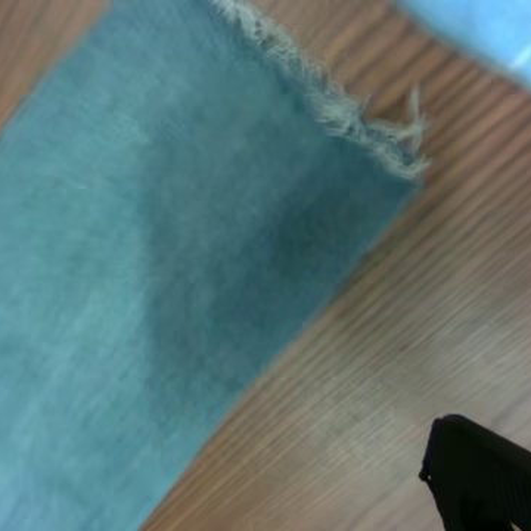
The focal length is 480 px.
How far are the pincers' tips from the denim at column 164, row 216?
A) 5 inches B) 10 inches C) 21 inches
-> A
